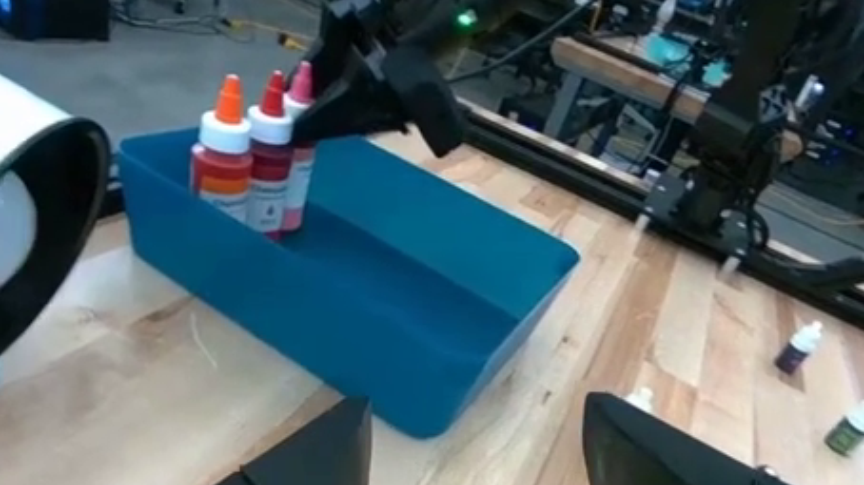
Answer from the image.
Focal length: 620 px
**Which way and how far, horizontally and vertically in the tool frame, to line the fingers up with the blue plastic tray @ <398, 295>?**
Left: 32 mm and down: 81 mm

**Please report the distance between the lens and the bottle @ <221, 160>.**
353 mm

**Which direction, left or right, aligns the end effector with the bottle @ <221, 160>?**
Left

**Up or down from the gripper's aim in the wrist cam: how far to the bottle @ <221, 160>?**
Up: 20 mm

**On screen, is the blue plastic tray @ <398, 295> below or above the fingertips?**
Above

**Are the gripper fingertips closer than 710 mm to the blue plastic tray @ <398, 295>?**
Yes

